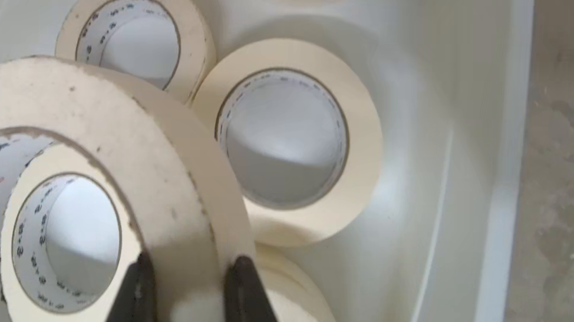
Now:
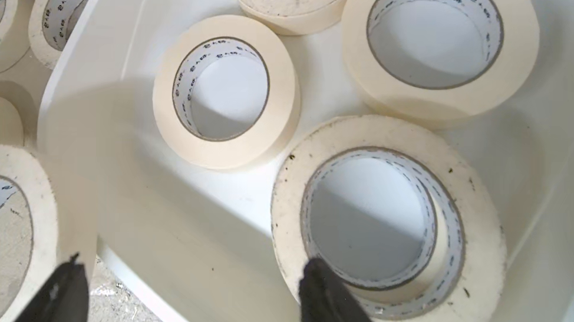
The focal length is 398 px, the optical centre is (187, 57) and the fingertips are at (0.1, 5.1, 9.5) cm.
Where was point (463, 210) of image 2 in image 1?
out of view
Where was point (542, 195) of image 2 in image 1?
out of view
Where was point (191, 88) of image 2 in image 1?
[44, 226]
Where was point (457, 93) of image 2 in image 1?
[316, 211]
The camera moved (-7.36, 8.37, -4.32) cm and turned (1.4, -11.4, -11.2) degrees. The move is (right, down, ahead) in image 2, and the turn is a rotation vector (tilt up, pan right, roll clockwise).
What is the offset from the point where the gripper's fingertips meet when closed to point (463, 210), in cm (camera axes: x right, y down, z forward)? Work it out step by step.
Match in image 1: out of view, so can't triangulate
Depth by eye: about 20.4 cm
Right of the camera: about 14.2 cm
Down from the camera: about 7.3 cm
From the fingertips = (right, down, depth) - fingertips = (14.2, 7.3, 20.4) - (0.1, 5.1, 9.5) = (14.1, 2.2, 10.9) cm
Between the fingers? no
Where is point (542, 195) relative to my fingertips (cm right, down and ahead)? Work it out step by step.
Match in image 1: out of view, so can't triangulate
Depth by eye: about 22.6 cm
Right of the camera: about 20.2 cm
Down from the camera: about 7.3 cm
From the fingertips = (right, down, depth) - fingertips = (20.2, 7.3, 22.6) - (0.1, 5.1, 9.5) = (20.1, 2.2, 13.1) cm
Between the fingers? no
